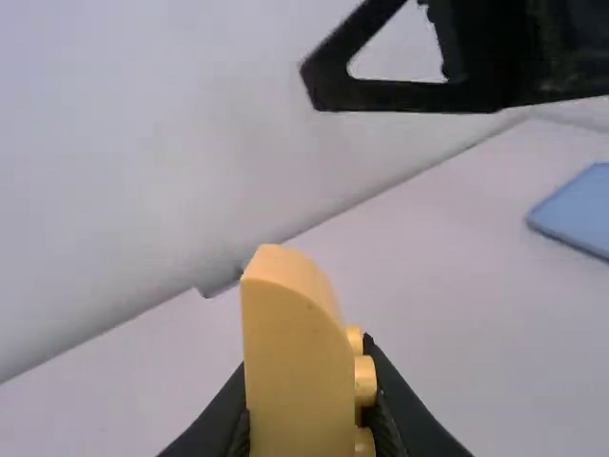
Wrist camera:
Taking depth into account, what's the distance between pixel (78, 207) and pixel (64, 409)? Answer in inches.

7.2 inches.

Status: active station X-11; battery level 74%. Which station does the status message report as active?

The status message reports station X-11 as active.

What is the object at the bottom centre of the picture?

It is a yellow toy block with a curved top and studs on its side.

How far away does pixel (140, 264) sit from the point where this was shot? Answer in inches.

16.5 inches.

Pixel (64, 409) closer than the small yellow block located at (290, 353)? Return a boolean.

False

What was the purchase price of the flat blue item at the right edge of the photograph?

The photograph cannot show this.

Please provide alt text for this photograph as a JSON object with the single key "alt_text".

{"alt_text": "A yellow toy block with a curved top and side studs, in front of a pale surface, with a black object above and a flat blue item at the right."}

